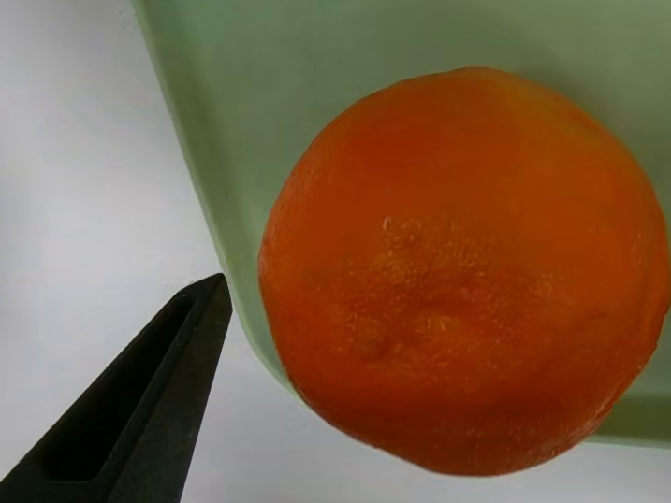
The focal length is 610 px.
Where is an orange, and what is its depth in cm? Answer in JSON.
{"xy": [463, 257], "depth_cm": 8.3}
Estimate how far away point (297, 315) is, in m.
0.096
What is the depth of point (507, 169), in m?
0.084
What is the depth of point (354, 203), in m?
0.087
